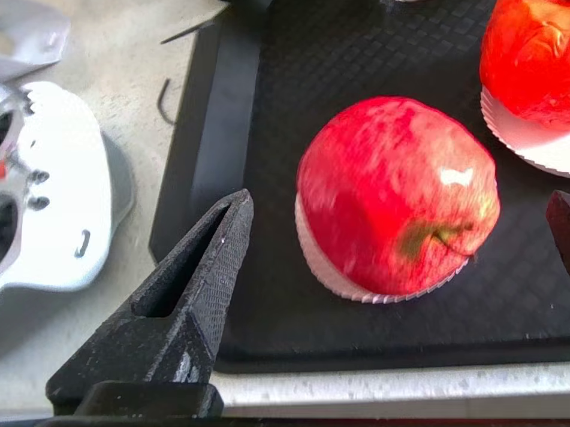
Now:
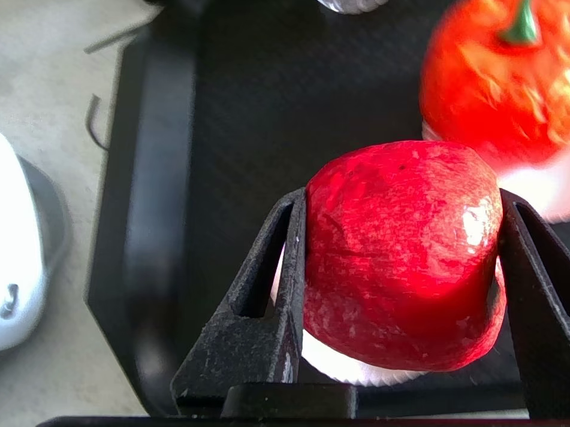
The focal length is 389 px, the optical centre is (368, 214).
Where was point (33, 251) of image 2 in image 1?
[104, 204]
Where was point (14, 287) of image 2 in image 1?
[86, 233]
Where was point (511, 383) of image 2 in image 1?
[568, 339]
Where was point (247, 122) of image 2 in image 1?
[306, 97]
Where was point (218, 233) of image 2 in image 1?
[274, 195]
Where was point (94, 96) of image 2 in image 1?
[166, 80]
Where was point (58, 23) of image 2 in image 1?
[139, 20]
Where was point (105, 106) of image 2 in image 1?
[175, 87]
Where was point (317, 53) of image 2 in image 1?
[376, 36]
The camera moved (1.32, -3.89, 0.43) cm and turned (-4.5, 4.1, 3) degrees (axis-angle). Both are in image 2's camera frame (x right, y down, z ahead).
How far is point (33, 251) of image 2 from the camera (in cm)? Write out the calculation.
Match in image 1: (104, 204)
Lens distortion: small
Without the rotation = (104, 204) rotated by (4.5, -4.1, -3) degrees = (59, 187)
Shift in y = 187 - 251 = -64 px
Pixels from centre = 187 - 214 = -27 px
Depth = (focal length * move down - pixels from centre * move ahead) / shift = (389 * (-3.89) - (-27) * 0.43) / (-64) = (-1513.21 - (-11.61)) / (-64) = -1501.6 / (-64) = 23.5 cm
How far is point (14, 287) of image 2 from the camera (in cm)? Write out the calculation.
Match in image 1: (86, 233)
Lens distortion: small
Without the rotation = (86, 233) rotated by (4.5, -4.1, -3) degrees = (43, 219)
Shift in y = 219 - 287 = -68 px
Pixels from centre = 219 - 214 = 5 px
Depth = (focal length * move down - pixels from centre * move ahead) / shift = (389 * (-3.89) - 5 * 0.43) / (-68) = (-1513.21 - 2.15) / (-68) = -1515.36 / (-68) = 22.3 cm
